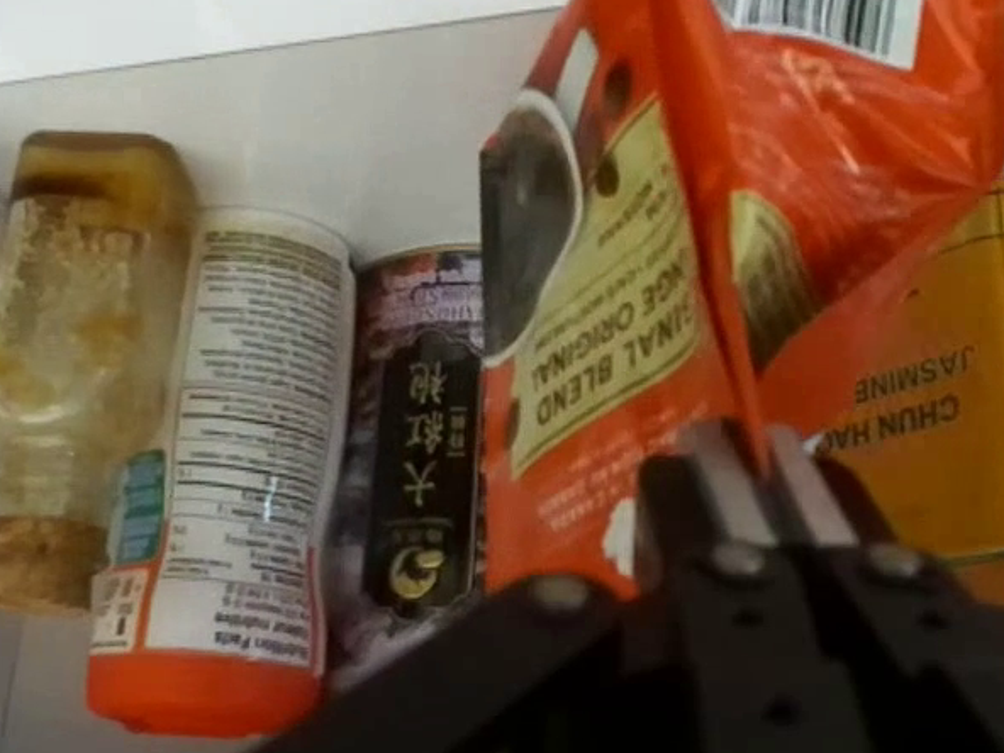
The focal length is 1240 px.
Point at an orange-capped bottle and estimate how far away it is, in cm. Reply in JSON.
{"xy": [233, 440], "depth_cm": 32.5}
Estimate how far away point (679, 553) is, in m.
0.135
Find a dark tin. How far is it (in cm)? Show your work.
Position in the image: (411, 475)
Edges: (406, 251), (406, 628)
Size in pixels = 628 - 251 = 377 px
Physical size ≈ 11.0 cm
Depth = focal length · physical size / size in pixels = 1240 · 11.0 / 377 = 36.2 cm
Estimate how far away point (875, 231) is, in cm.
17.3
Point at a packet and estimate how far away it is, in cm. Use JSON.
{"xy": [596, 355], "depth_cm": 18.7}
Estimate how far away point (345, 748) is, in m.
0.099
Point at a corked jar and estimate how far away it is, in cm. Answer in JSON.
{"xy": [70, 355], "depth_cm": 29.9}
